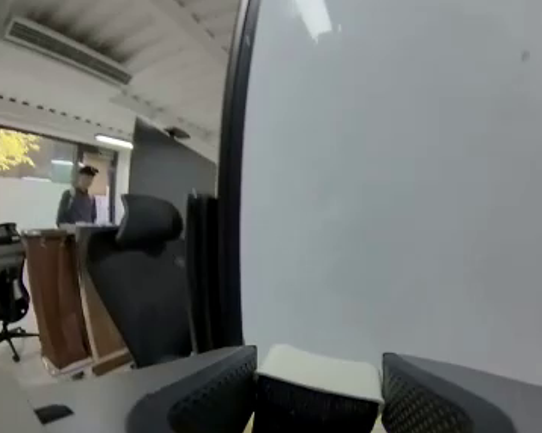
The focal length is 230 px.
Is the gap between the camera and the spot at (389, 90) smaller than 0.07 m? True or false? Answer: false
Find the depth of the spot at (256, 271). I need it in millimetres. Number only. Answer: 161
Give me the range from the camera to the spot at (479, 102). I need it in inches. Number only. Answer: 3.8
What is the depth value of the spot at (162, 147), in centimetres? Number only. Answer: 129.4
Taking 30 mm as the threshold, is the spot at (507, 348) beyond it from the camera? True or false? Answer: true
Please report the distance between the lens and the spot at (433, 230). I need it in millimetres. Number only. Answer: 112
